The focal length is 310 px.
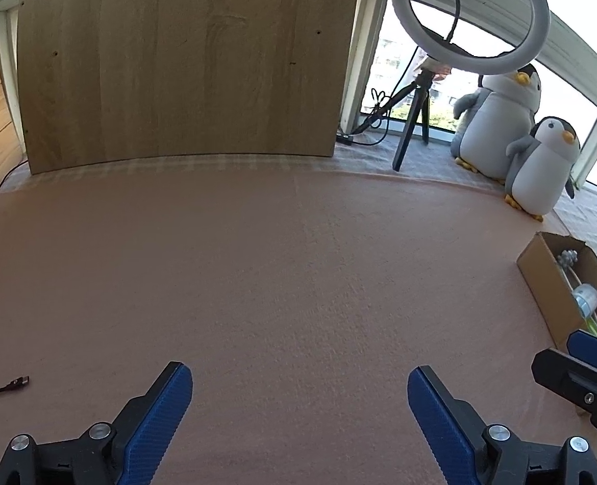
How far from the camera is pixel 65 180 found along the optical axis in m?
0.406

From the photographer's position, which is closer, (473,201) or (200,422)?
(200,422)

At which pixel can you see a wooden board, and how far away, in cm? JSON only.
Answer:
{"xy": [187, 48], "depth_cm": 37.8}

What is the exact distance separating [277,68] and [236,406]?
1.445 feet

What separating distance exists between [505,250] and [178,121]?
1.789ft

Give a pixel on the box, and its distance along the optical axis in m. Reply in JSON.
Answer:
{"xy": [539, 263], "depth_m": 0.345}

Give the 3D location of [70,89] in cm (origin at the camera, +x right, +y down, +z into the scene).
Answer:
(-35.9, -25.7, 36.0)

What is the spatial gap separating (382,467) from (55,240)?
43.9 cm

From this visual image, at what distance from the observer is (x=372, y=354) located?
0.269 m

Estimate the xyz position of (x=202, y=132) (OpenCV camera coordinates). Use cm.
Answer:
(-14.9, -17.5, 45.8)

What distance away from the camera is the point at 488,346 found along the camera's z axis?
287mm

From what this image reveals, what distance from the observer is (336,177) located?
0.473m

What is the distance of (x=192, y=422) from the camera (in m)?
0.204

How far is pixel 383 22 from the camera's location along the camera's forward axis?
47.6cm

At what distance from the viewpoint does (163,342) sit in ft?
0.820

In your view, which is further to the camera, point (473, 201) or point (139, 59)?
point (473, 201)

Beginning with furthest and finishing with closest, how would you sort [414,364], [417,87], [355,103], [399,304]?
[355,103], [417,87], [399,304], [414,364]

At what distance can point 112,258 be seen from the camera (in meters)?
0.309

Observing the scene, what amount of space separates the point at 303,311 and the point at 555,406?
320mm
